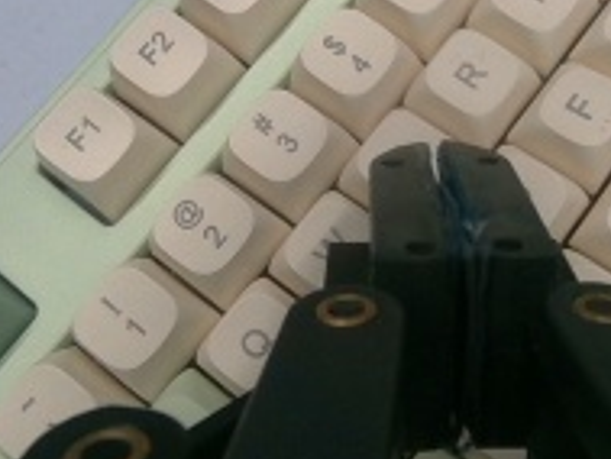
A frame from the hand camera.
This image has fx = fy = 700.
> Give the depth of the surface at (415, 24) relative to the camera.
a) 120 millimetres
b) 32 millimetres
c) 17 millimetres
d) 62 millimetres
a
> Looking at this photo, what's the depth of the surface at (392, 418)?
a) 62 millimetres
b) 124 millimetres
a
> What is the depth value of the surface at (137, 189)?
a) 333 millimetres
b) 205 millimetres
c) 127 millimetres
c
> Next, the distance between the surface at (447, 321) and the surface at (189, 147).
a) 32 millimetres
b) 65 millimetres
b
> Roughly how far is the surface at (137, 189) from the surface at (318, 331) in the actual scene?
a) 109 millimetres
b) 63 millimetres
b
